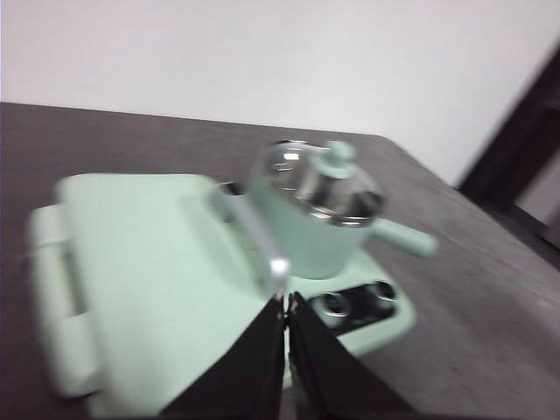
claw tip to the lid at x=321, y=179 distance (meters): 0.33
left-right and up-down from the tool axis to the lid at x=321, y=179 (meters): right: 0.04 / down: 0.05
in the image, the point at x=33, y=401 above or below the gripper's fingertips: below
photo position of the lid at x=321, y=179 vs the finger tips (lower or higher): higher
